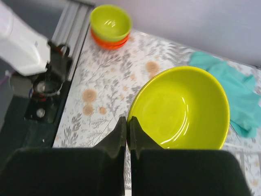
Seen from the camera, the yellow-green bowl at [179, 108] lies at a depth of 187 millimetres.
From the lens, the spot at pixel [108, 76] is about 479 millimetres away.
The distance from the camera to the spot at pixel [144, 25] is 579 millimetres.
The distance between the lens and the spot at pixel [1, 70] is 417 millimetres.
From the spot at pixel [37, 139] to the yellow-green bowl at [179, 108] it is 360 millimetres.
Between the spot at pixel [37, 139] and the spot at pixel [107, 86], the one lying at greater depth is the spot at pixel [107, 86].
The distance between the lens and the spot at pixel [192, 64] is 554 millimetres.
